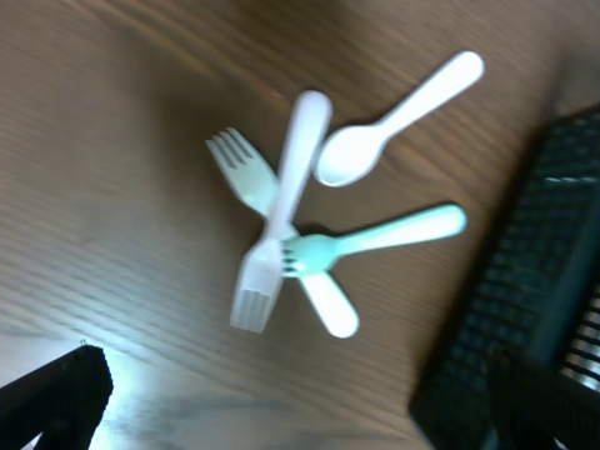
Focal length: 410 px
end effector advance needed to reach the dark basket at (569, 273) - 5.0 in
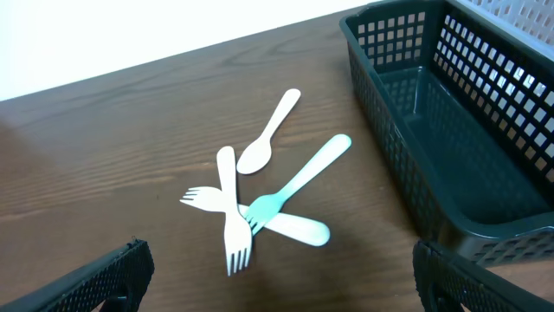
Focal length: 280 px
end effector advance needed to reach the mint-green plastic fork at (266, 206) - 5.6 in
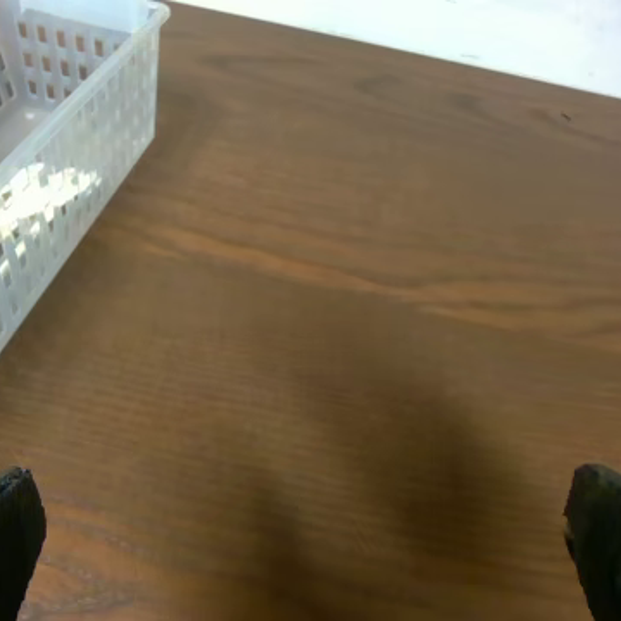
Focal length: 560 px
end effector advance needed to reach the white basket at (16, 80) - 13.8 in
